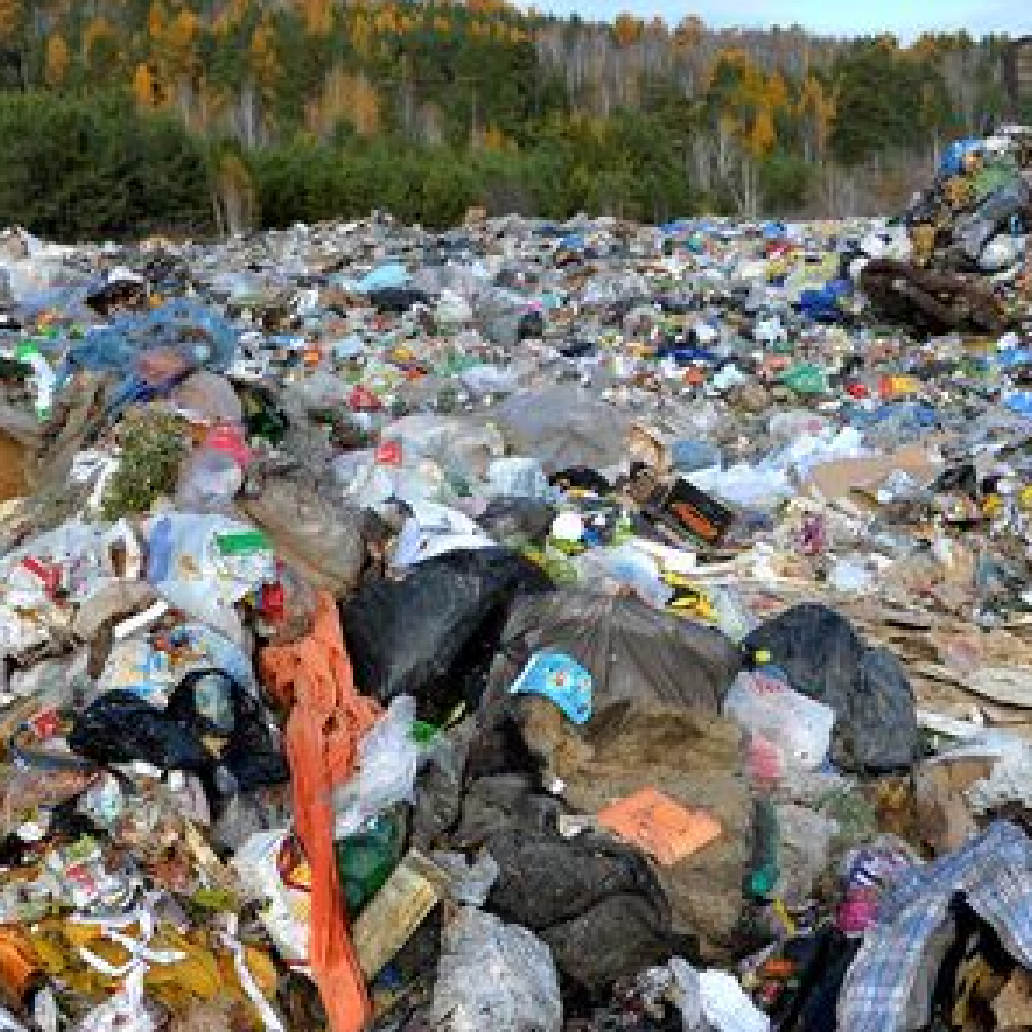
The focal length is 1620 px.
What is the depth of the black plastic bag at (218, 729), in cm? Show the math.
Edges: (184, 675), (285, 781)
Real size ≈ 32.8 cm
Size in pixels = √((285 - 184)² + (781 - 675)²) = 146 px
Distance = focal length × real size / size in pixels = 1620 × 32.8 / 146 = 363.9 cm
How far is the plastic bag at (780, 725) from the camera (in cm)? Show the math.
Edges: (724, 712), (833, 712)
Real size ≈ 27.7 cm
Size in pixels = 833 - 724 = 109 px
Distance = focal length × real size / size in pixels = 1620 × 27.7 / 109 = 411.7 cm
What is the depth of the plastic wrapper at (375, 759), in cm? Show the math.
Edges: (411, 697), (344, 838)
Real size ≈ 35.8 cm
Size in pixels = √((411 - 344)² + (838 - 697)²) = 156 px
Distance = focal length × real size / size in pixels = 1620 × 35.8 / 156 = 371.8 cm
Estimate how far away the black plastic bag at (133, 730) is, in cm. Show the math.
Edges: (68, 743), (211, 754)
Real size ≈ 31.1 cm
Size in pixels = √((211 - 68)² + (754 - 743)²) = 143 px
Distance = focal length × real size / size in pixels = 1620 × 31.1 / 143 = 352.3 cm
